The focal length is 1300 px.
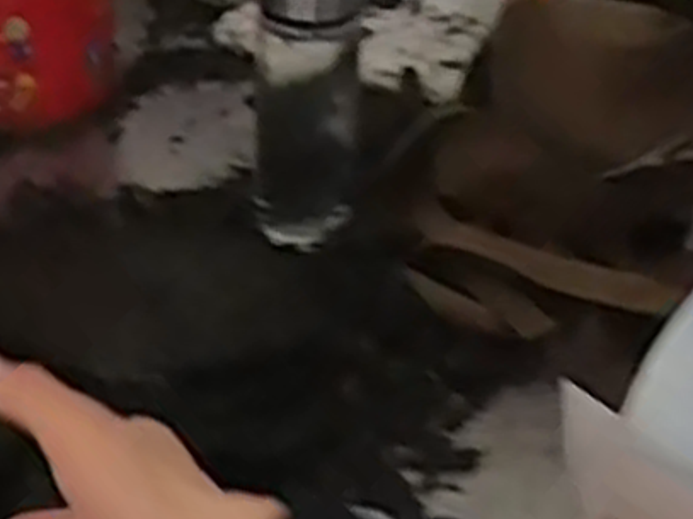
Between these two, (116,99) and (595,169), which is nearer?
(595,169)

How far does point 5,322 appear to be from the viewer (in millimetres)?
698

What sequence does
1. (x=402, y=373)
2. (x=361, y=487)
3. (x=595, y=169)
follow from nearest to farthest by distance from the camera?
(x=361, y=487), (x=402, y=373), (x=595, y=169)

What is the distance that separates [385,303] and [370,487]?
0.127 metres

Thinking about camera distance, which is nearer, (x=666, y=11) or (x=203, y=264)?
(x=203, y=264)

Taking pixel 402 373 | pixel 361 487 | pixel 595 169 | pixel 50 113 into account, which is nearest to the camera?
pixel 361 487

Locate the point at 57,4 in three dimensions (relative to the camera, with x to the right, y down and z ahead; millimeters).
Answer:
(-203, -179, 899)

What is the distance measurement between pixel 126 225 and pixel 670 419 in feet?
1.134

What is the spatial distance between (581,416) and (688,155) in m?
0.341

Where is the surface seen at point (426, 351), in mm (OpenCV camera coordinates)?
(45, 52, 744)

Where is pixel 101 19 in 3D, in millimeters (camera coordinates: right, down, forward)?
(-180, -176, 942)

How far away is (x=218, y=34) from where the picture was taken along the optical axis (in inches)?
42.37

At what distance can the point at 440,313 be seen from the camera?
75.6cm

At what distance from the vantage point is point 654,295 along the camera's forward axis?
0.769 meters

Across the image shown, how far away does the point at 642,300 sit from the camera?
768 millimetres

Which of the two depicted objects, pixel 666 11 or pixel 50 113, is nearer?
pixel 666 11

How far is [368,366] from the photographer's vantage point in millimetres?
724

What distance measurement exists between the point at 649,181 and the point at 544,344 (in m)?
0.132

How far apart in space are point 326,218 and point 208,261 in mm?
138

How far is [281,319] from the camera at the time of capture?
0.712 meters

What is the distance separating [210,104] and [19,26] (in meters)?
0.166

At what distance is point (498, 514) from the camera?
2.154ft

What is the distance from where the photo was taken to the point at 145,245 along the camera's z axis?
0.763 m
